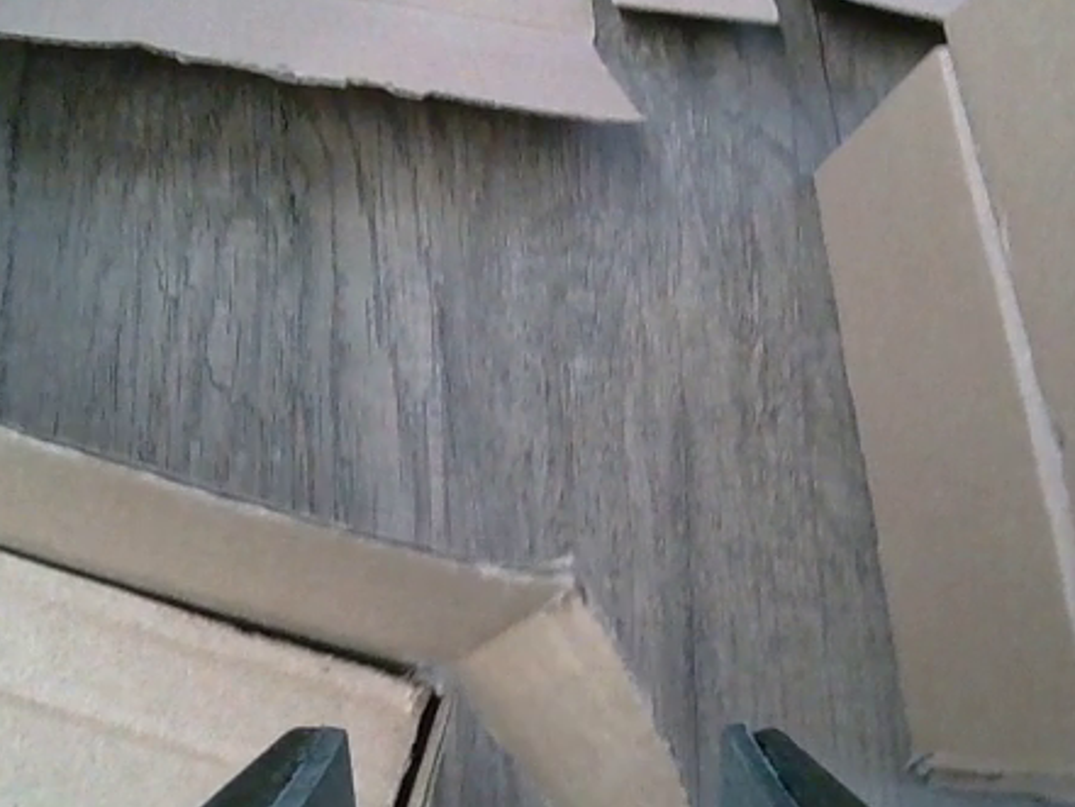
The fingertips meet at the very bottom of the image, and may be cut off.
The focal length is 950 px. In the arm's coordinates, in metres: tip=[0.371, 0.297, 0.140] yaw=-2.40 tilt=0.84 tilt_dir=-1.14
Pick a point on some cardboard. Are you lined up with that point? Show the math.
Cardboard: at (527, 649)
Where the gripper would land, going straight down: (454, 784)
Gap right in the image ≈ -0.001 m
Gap up in the image ≈ 0.013 m
Image right, in the arm's axes = (cos(yaw), sin(yaw)) = (cos(-2.40), sin(-2.40)) = (-0.737, -0.675)
Image up, in the arm's axes = (-sin(yaw), cos(yaw)) = (0.675, -0.737)
Move = gap right × image right + gap up × image up = -0.001 × (-0.737, -0.675) + 0.013 × (0.675, -0.737) = (0.010, -0.009) m
Goal = tip + move = (0.371, 0.297) + (0.010, -0.009) = (0.381, 0.288) m
Length of the move = √(0.010² + (-0.009)²) = 0.013 m
Lined up (within 0.02 m)? 0.013 < 0.02, so yes
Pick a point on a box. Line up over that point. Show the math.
Box: at (1064, 257)
Where the gripper would land, going straight down: (454, 784)
Gap right in the image ≈ 0.136 m
Gap up in the image ≈ 0.110 m
Image right, in the arm's axes = (cos(yaw), sin(yaw)) = (cos(-2.40), sin(-2.40)) = (-0.737, -0.675)
Image up, in the arm's axes = (-sin(yaw), cos(yaw)) = (0.675, -0.737)
Move = gap right × image right + gap up × image up = 0.136 × (-0.737, -0.675) + 0.110 × (0.675, -0.737) = (-0.026, -0.173) m
Goal = tip + move = (0.371, 0.297) + (-0.026, -0.173) = (0.345, 0.124) m
Length of the move = √((-0.026)² + (-0.173)²) = 0.175 m
Already lined up (within 0.02 m)? 0.175 ≥ 0.02, so no
